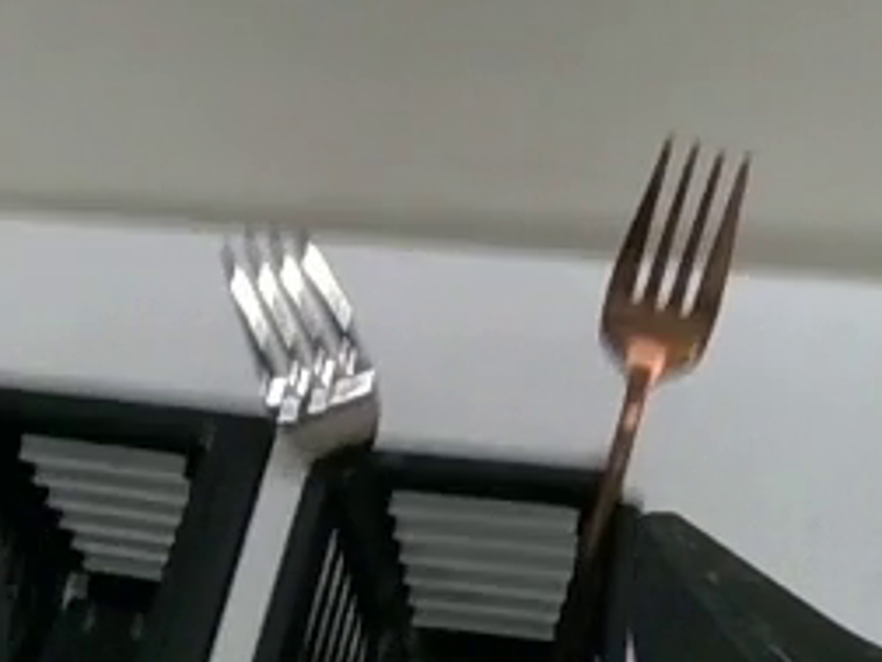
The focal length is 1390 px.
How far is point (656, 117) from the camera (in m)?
0.503
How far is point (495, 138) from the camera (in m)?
0.527
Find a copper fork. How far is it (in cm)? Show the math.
Position in the image: (656, 323)
Edges: (590, 557), (685, 223)
Size in pixels = √((685 - 590)² + (557 - 223)²) = 347 px
Real size ≈ 8.5 cm
Distance from the camera = focal length · real size / size in pixels = 1390 · 8.5 / 347 = 34.0 cm
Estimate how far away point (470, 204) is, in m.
0.559
